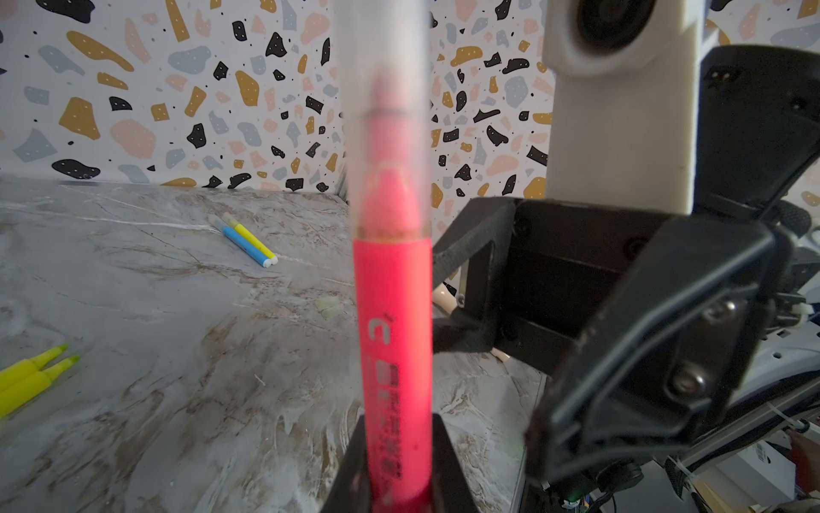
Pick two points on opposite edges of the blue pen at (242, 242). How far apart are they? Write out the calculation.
Physical size ≈ 13.9 cm
Edges: (208, 216), (270, 265)
Size in the image = √((270 - 208)² + (265 - 216)²) = 79 px
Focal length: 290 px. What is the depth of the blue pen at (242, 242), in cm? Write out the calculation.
Depth = focal length × physical size / size in the image = 290 × 13.9 / 79 = 51.0 cm
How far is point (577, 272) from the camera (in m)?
0.114
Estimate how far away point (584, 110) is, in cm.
10.5
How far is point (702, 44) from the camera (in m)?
0.082
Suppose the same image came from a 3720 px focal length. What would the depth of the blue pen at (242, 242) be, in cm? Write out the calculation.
Depth = focal length × physical size / size in the image = 3720 × 13.9 / 79 = 654.5 cm
